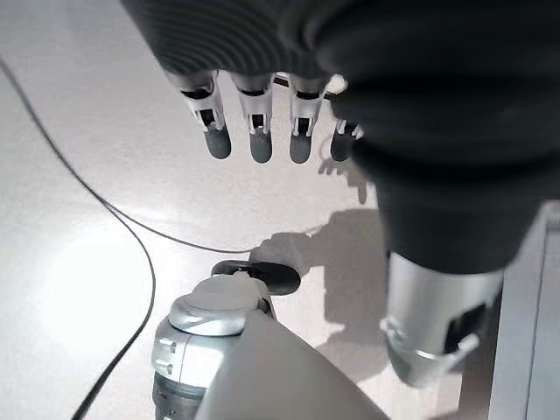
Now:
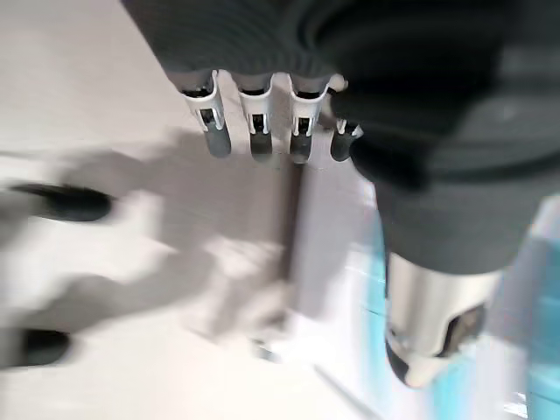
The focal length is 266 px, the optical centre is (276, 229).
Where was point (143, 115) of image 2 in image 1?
[319, 196]
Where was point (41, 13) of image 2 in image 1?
[250, 128]
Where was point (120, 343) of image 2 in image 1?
out of view
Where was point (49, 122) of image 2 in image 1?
[250, 212]
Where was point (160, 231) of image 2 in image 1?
[330, 305]
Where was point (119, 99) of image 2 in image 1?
[301, 185]
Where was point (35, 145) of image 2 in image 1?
[240, 231]
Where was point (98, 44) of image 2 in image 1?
[288, 143]
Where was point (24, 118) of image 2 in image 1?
[234, 210]
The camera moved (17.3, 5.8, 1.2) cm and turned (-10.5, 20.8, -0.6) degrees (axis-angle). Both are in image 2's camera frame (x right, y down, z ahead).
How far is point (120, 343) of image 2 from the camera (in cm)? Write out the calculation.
Same point in image 1: out of view, so can't triangulate
Depth ≈ 63.0 cm
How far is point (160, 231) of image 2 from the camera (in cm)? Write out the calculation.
Same point in image 1: (330, 305)
Lens distortion: small
Corrected for the turn = (330, 305) rotated by (10.5, -20.8, 0.6) degrees = (231, 254)
Shift in x = 231 − 160 = 71 px
Pixels from centre = 231 − 276 = -45 px
Depth = (focal length × move right − pixels from centre × move ahead) ÷ shift = (266 × 17.3 − (-45) × 1.2) ÷ 71 = (4601.8 − (-54)) ÷ 71 = 4655.8 ÷ 71 = 65.6 cm
